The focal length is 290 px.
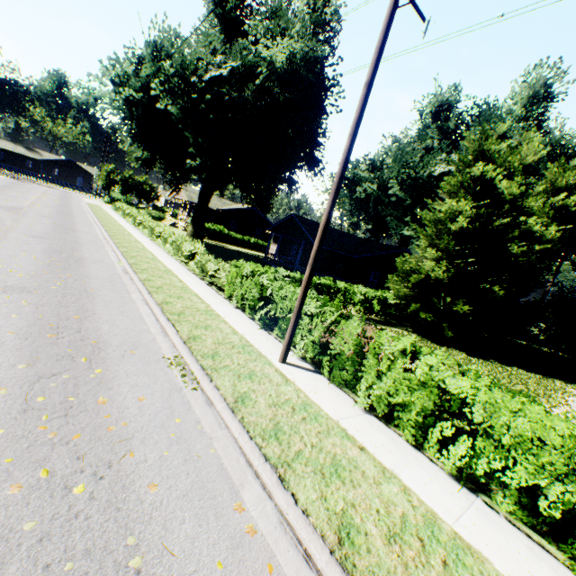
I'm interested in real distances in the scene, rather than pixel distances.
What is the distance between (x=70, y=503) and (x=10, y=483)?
2.16ft

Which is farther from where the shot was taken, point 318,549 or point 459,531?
point 459,531

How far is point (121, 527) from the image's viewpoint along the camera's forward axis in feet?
9.45

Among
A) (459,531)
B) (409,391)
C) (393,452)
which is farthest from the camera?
(409,391)

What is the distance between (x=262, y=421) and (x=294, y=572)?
7.11 feet

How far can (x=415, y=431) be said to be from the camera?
5.66 m

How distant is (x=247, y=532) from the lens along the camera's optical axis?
10.5ft

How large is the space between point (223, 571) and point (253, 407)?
101 inches

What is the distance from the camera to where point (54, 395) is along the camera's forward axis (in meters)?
4.30

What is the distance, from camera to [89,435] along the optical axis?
3.81 metres

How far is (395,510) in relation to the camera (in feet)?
13.0

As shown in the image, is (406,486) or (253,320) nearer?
(406,486)

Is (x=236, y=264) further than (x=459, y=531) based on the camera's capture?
Yes

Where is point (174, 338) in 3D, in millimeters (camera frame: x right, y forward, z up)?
(-2821, 7137, -1260)

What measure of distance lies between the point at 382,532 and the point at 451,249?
15.9 metres

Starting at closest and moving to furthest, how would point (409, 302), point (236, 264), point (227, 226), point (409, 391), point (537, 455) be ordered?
1. point (537, 455)
2. point (409, 391)
3. point (236, 264)
4. point (409, 302)
5. point (227, 226)

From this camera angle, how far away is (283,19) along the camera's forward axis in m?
20.3

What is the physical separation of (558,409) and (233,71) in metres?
25.3

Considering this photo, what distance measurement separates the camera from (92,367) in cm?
521

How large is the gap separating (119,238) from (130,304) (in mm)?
12982

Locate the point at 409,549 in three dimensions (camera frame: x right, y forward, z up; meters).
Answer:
(1.46, 3.45, -3.13)

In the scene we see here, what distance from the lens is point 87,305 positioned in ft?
25.4

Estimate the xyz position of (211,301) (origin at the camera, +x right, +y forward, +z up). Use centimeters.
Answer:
(-296, 1109, -54)
